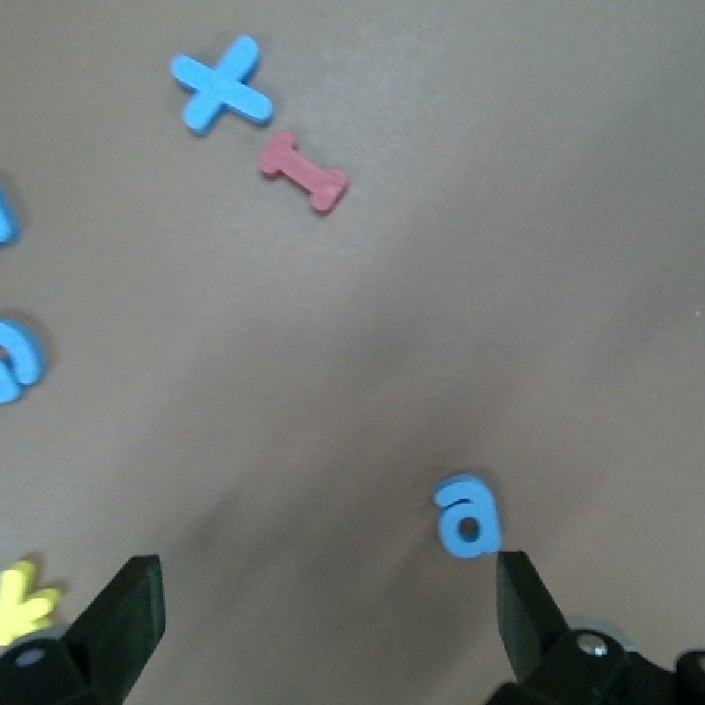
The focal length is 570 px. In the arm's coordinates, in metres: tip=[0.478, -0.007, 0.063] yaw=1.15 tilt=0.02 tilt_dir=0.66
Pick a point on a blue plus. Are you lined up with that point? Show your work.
Blue plus: at (216, 87)
Spot straight below the gripper: (337, 479)
Gap right in the picture ~ -0.041 m
Gap up in the picture ~ 0.149 m
Picture right, in the arm's axes = (cos(yaw), sin(yaw)) = (cos(1.15), sin(1.15)) = (0.408, 0.913)
Picture up, in the arm's axes = (-sin(yaw), cos(yaw)) = (-0.913, 0.408)
Move = gap right * picture right + gap up * picture up = -0.041 * (0.408, 0.913) + 0.149 * (-0.913, 0.408) = (-0.153, 0.023) m
Target = tip + move = (0.478, -0.007) + (-0.153, 0.023) = (0.325, 0.016) m
Length of the move = sqrt((-0.153)**2 + 0.023**2) = 0.155 m
Lined up (within 0.02 m)? 0.155 >= 0.02, so no
